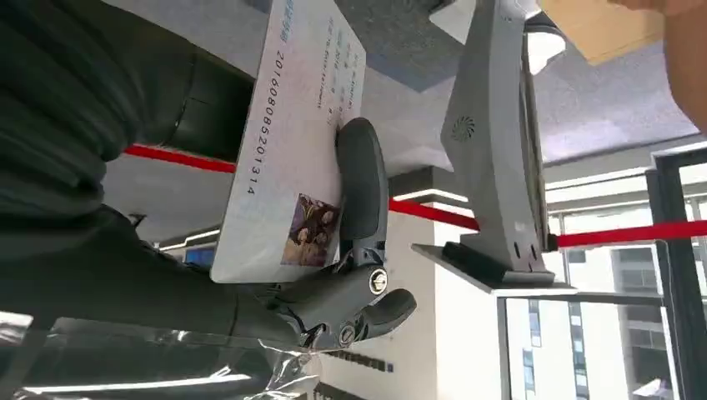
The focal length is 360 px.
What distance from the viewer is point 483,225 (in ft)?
3.708

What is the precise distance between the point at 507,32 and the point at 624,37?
99.4 centimetres

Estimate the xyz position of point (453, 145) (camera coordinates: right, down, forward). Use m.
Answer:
(0.348, -0.202, 1.267)

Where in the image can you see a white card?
(283, 141)

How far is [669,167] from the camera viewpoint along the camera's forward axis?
2869 millimetres

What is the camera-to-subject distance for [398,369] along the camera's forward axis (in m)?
3.246

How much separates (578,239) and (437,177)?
210.9 cm

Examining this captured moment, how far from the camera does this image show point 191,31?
1.557 m

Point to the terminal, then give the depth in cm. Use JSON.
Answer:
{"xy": [492, 141], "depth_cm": 115.8}

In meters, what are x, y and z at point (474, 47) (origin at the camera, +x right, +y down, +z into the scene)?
(0.424, -0.547, 1.258)

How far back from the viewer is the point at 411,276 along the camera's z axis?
334.6 centimetres

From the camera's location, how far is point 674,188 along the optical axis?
111.48 inches

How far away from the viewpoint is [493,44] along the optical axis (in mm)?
1222

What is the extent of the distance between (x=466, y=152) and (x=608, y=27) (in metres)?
0.837

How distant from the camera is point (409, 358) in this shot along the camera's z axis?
3192 mm
